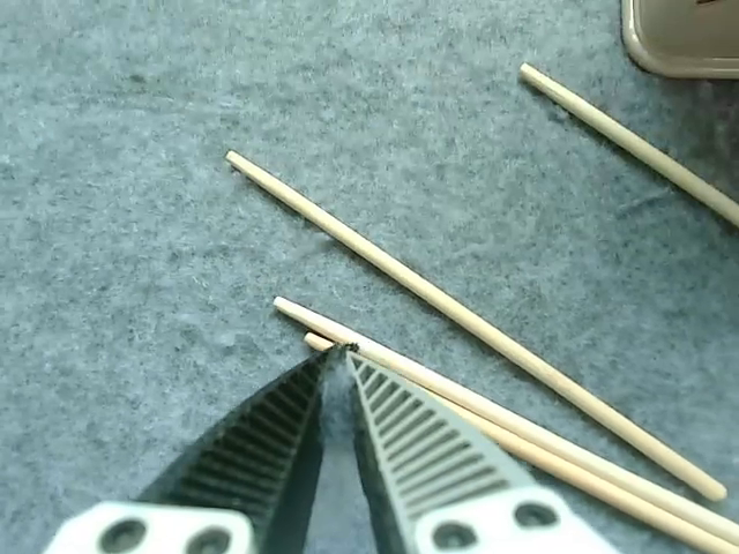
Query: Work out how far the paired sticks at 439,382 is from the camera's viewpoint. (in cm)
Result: I'd say 16.4cm.
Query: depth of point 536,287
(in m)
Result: Roughly 0.173m.
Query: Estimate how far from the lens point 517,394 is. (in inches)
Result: Looks like 6.5in.
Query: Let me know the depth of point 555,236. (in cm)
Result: It's about 17.7cm away.
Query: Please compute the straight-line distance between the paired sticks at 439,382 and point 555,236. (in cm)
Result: Around 6.4cm.
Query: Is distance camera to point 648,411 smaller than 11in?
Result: Yes.
